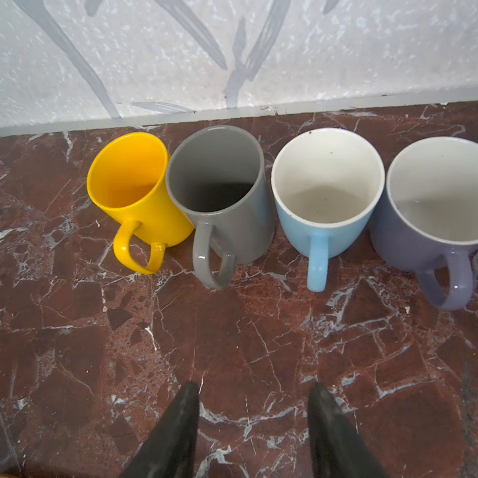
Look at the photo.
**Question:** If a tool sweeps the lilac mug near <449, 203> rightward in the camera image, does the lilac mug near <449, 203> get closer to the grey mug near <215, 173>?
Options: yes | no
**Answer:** no

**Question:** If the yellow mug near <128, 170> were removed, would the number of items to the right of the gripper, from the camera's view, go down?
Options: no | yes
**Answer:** no

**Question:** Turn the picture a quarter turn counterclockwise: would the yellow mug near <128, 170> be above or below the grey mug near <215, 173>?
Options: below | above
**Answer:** below

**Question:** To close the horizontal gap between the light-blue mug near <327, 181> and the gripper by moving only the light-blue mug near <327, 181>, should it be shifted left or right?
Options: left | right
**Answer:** left

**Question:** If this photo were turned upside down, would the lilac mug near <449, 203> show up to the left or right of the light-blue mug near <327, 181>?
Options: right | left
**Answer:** left

